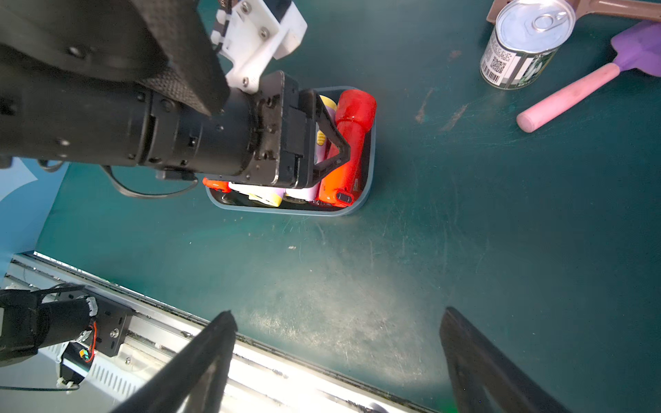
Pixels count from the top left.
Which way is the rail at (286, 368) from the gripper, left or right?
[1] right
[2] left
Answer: 2
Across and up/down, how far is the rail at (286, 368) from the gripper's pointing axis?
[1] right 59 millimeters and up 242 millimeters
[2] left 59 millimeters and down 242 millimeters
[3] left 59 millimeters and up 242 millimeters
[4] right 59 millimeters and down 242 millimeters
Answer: 2
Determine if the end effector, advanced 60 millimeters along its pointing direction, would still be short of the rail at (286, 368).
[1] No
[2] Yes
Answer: 2
